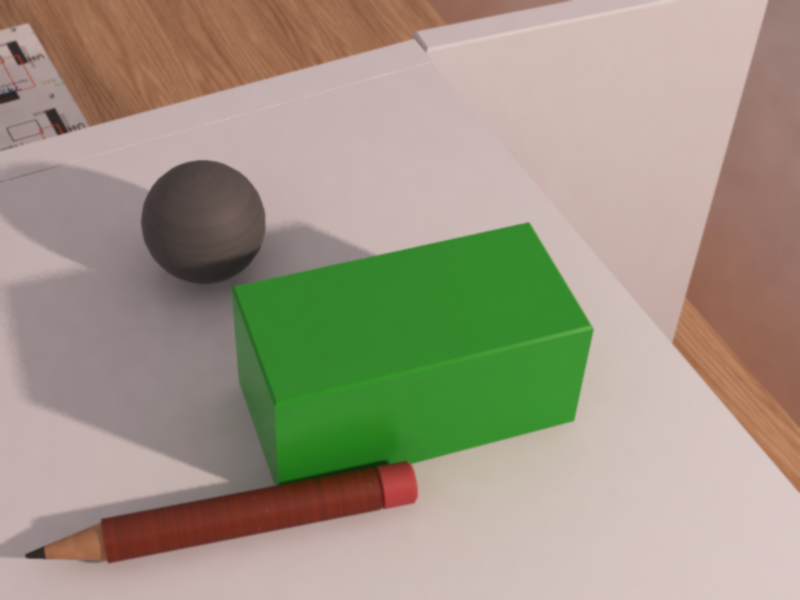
Checking: how far is point x=701, y=116 from my camera right now? Answer in centimeters. Number only.
=> 61.9
Checking: how far is point x=438, y=551 from my camera right now? Answer in centimeters. Number only.
=> 36.7
Checking: how far is the box @ x=409, y=354 from my camera right now? Answer in centimeters. Number only.
=> 35.9
Checking: how far is the ball @ x=203, y=221 from my camera right now? Answer in centimeters. Number only.
=> 40.6
Checking: how far is the marker @ x=238, y=515 from my camera right now? Answer in centimeters. Number only.
=> 35.9
